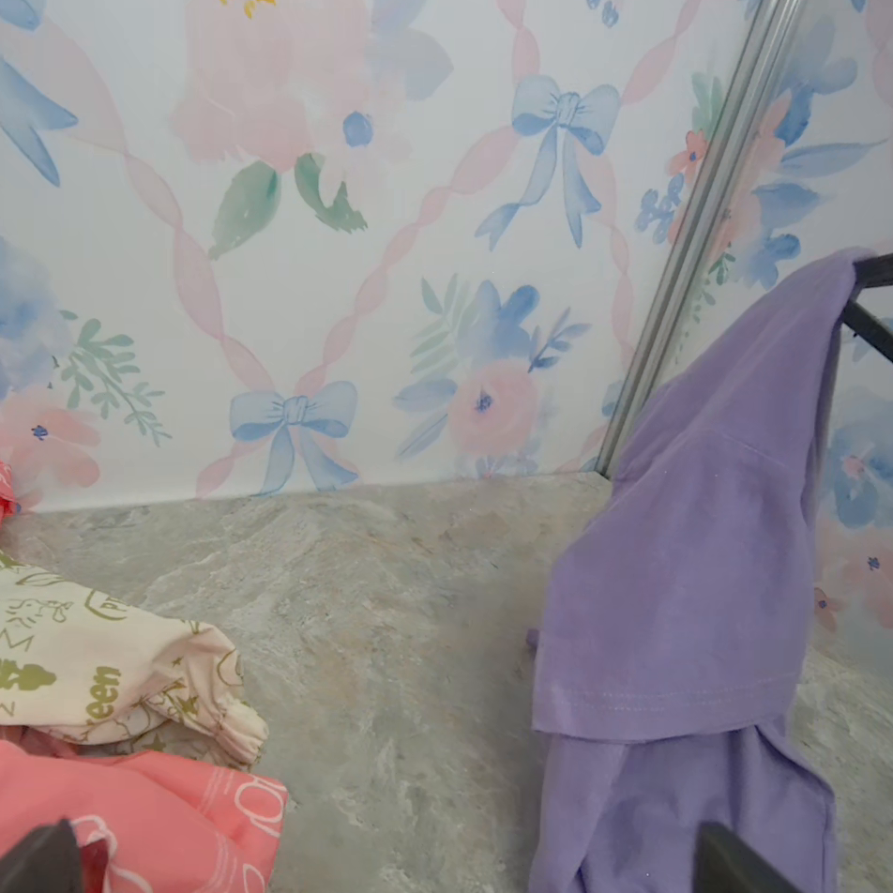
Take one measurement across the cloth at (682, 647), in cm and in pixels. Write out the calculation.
Real size ~ 13.4 cm
Opposite edges: (538, 643), (803, 651)
Size in pixels = sqrt((803 - 538)**2 + (651 - 643)**2) = 265 px
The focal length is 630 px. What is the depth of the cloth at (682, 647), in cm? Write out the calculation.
Depth = focal length * real size / size in pixels = 630 * 13.4 / 265 = 31.9 cm
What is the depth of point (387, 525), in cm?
64.5
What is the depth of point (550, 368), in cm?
81.0
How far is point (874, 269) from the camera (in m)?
0.319
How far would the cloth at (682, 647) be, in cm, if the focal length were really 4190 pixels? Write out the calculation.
Depth = focal length * real size / size in pixels = 4190 * 13.4 / 265 = 211.9 cm
